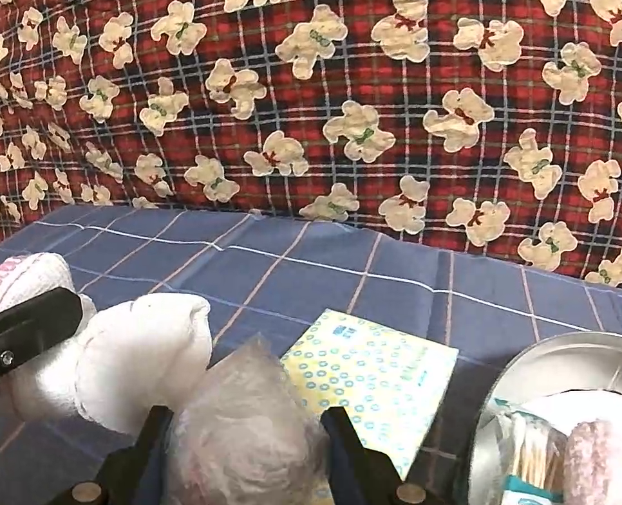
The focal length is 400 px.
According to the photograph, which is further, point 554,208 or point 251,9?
point 554,208

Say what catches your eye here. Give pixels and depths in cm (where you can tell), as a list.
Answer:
- round metal tin (615, 354)
- pale yellow tissue pack (370, 380): 19.4 cm
- crumpled clear plastic bag (235, 464)

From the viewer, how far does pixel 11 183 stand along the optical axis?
0.632 meters

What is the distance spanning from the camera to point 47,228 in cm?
51.9

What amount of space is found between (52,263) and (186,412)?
0.072m

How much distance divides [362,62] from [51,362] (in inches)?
15.13

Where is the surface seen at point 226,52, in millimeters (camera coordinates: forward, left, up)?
(397, 84, 228)

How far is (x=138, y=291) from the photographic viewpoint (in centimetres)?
35.8

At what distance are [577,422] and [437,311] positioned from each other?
16.3cm

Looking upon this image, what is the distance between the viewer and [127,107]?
46.5 centimetres

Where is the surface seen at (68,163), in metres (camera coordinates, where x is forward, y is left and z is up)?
(0.573, 0.401, 0.168)

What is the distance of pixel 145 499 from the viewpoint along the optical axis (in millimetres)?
70

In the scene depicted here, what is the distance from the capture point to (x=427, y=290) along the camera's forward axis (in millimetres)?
375

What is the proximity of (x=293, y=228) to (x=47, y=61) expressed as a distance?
0.451m

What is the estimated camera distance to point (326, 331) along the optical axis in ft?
0.761

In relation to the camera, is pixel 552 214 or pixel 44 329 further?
pixel 552 214

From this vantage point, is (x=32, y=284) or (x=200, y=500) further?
(x=32, y=284)

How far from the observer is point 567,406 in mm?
227
